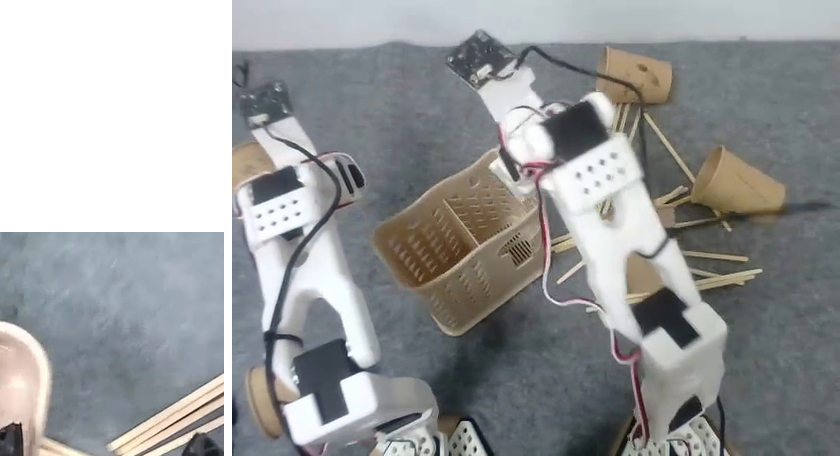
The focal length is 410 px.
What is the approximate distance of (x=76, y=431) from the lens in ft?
0.941

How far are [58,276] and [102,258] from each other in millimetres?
35

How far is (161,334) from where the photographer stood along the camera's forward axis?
311 millimetres

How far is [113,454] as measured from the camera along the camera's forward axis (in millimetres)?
291

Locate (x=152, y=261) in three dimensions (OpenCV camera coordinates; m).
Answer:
(0.028, -0.060, 0.314)

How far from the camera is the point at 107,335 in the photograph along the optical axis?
300 mm

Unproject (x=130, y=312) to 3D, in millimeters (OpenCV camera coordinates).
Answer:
(13, -22, 307)

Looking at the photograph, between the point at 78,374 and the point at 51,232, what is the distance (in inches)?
4.07

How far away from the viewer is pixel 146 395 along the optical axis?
11.95 inches

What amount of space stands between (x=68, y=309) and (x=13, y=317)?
0.129 feet

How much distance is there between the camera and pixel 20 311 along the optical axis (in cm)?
28.6

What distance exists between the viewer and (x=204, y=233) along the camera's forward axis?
1.068 feet

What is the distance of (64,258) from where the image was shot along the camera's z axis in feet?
0.975

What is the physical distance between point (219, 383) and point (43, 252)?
0.160 meters

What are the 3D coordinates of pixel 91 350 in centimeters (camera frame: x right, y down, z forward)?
(-1.4, 0.5, 29.6)

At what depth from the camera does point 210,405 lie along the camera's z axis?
31.5cm

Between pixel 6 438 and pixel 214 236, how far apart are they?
25.8 cm

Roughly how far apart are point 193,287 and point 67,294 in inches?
3.71
